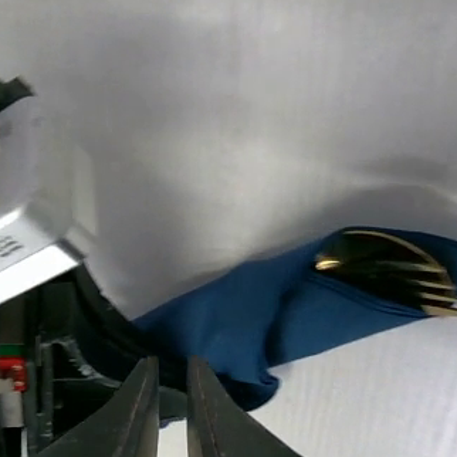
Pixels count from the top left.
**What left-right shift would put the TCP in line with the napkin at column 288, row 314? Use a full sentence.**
I need to move sideways to line up with the napkin at column 288, row 314, and the move is 4.4 cm to the right.

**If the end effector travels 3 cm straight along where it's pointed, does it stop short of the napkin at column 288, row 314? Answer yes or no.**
yes

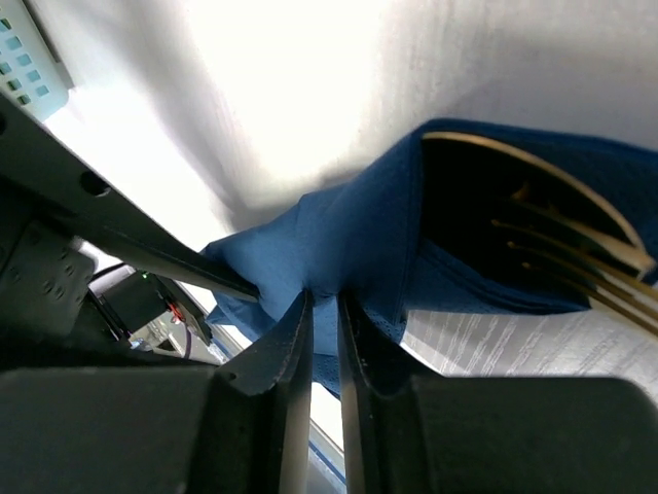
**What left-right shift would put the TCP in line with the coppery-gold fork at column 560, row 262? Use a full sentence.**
I need to move sideways to line up with the coppery-gold fork at column 560, row 262, and the move is 4.7 cm to the right.

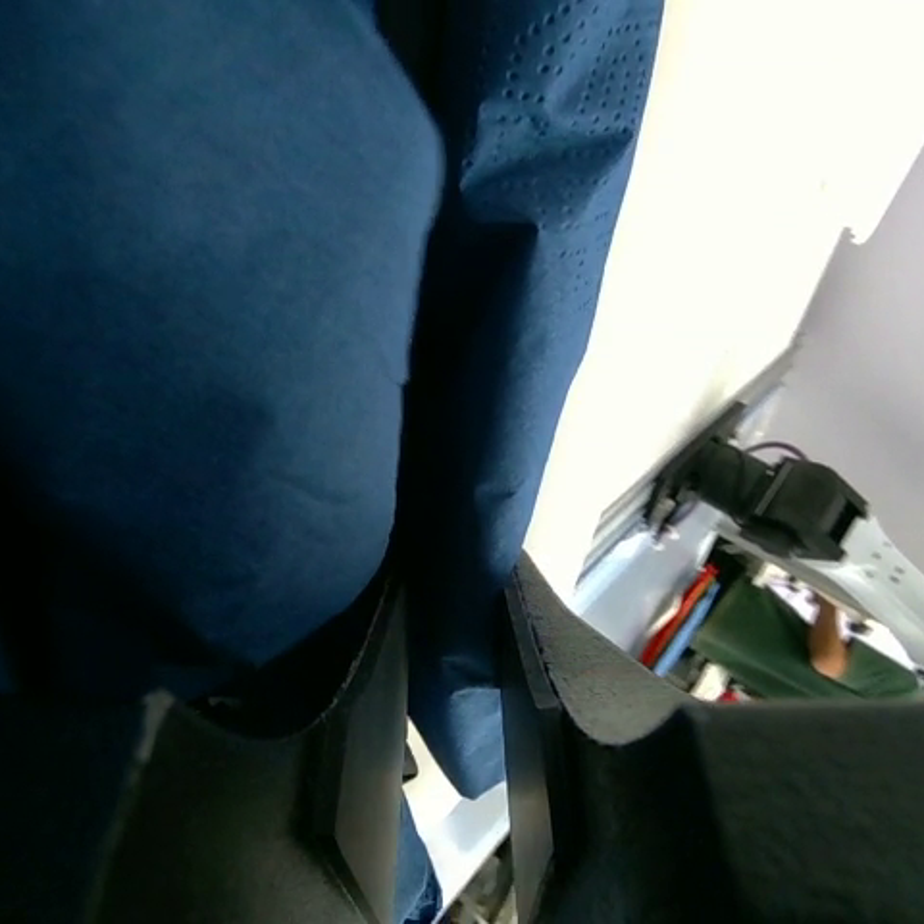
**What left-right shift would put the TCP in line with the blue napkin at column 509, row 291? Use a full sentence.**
I need to move sideways to line up with the blue napkin at column 509, row 291, and the move is 0.7 cm to the right.

